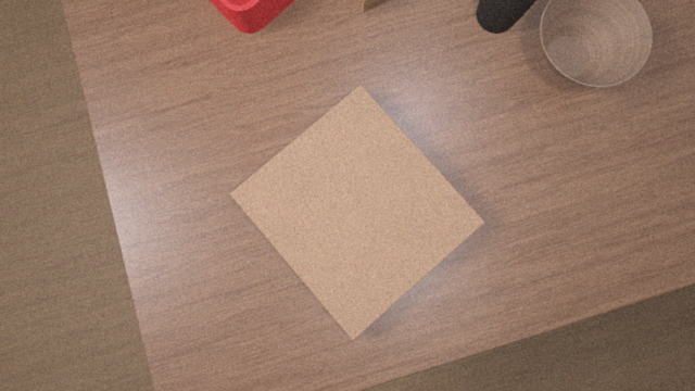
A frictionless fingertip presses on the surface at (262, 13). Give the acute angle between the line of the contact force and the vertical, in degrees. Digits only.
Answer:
90
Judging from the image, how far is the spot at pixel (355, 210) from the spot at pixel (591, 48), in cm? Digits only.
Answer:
43.1
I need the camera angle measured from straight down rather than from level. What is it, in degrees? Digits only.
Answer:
7
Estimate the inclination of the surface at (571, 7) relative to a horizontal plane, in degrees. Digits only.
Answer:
60
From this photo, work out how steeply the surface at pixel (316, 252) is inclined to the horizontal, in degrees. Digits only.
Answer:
0
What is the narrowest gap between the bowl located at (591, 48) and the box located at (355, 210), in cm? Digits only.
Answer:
20.2
